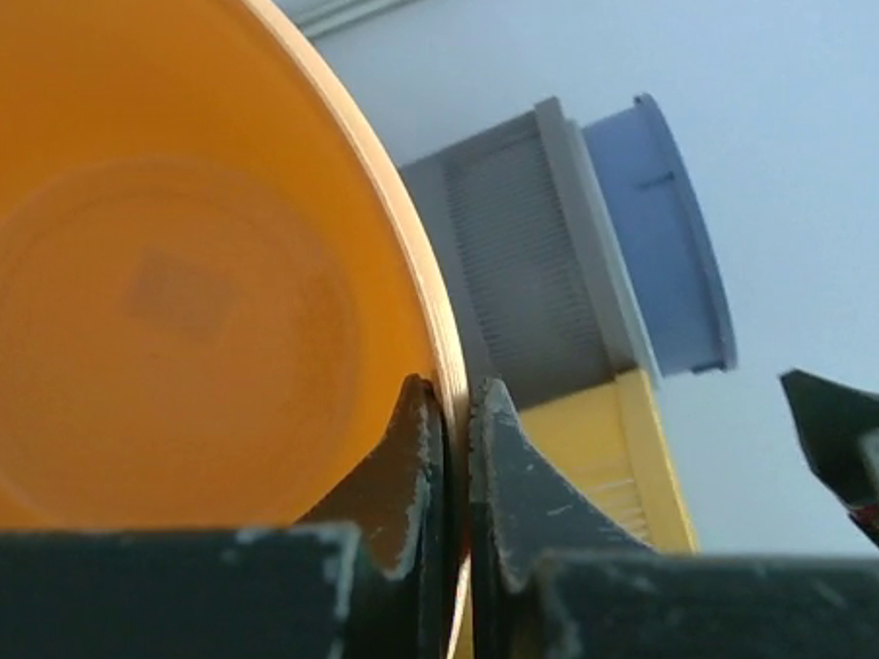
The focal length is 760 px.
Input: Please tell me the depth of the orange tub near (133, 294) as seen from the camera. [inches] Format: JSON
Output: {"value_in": 7.0}
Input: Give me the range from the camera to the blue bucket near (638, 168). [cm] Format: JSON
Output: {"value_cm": 56.0}
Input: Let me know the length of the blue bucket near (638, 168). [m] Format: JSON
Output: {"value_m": 0.209}
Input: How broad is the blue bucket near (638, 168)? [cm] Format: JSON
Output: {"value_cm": 5.9}
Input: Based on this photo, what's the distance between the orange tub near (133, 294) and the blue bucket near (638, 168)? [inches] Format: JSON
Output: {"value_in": 17.6}
